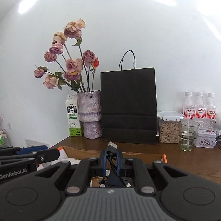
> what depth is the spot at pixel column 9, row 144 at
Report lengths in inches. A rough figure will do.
That's 52 inches.
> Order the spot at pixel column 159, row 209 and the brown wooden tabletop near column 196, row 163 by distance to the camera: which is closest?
The spot at pixel column 159, row 209 sits closer.
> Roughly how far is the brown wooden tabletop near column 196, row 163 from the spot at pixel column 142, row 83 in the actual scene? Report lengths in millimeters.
365 millimeters or so.
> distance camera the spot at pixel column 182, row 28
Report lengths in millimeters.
Maybe 462 millimeters.
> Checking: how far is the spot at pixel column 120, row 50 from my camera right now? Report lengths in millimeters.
606 millimeters from the camera.
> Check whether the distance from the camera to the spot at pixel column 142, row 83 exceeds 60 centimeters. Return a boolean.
false
